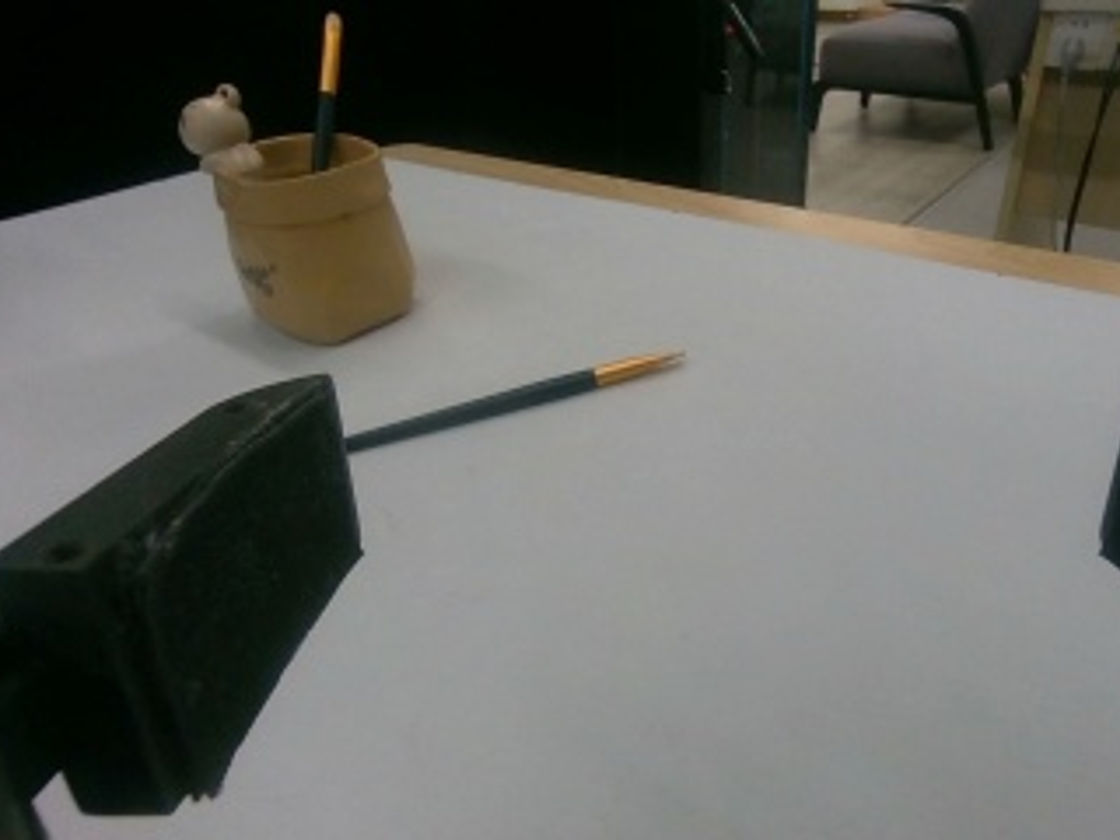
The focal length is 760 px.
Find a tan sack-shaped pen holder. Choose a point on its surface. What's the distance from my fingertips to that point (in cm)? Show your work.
Where the fingertips would meet: at (734, 464), depth ≈ 11.2 cm
Tan sack-shaped pen holder: at (323, 257), depth ≈ 32.9 cm
Forward = object depth - fingertip depth = 32.9 - 11.2 = 21.7 cm
Right of the fingertips ≈ -16.1 cm
Down from the fingertips ≈ -7.7 cm
Distance = √(forward² + right² + down²) = √(21.7² + (-16.1)² + (-7.7)²) = 28.1 cm
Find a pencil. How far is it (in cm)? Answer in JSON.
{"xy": [565, 386], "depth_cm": 30.5}
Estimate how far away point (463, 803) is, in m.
0.168
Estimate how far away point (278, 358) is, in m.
0.343
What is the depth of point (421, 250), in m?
0.449
